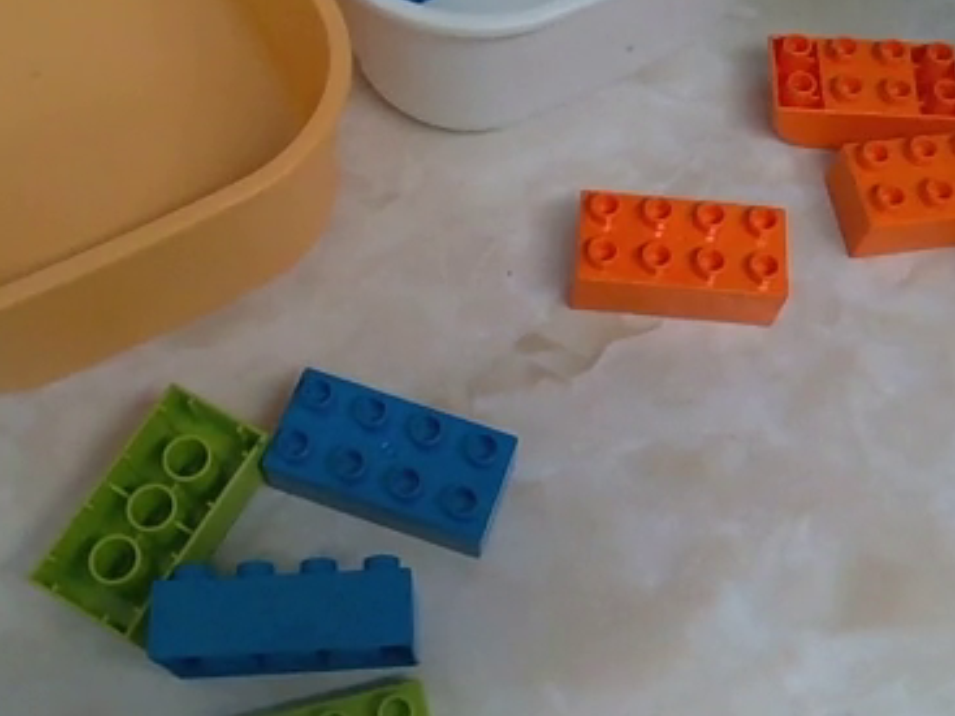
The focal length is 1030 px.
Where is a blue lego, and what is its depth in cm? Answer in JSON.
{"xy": [399, 464], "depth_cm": 27.6}
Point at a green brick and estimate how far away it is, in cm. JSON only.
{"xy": [178, 485], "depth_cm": 27.6}
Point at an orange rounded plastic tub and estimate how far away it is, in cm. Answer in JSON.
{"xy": [22, 42], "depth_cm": 34.9}
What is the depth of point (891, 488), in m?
0.300
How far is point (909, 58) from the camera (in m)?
0.340
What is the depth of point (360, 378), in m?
0.308
